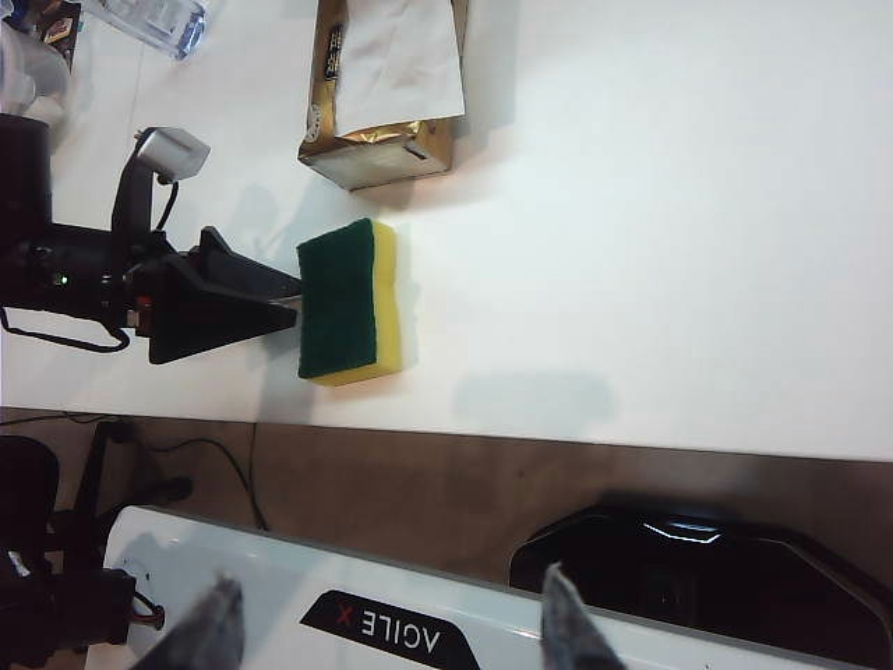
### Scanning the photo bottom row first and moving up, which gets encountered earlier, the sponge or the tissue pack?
the sponge

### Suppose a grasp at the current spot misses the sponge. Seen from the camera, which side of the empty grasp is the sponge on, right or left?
left

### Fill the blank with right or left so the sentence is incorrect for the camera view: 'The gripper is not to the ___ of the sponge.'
right

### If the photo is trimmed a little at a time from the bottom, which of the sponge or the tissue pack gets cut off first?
the sponge

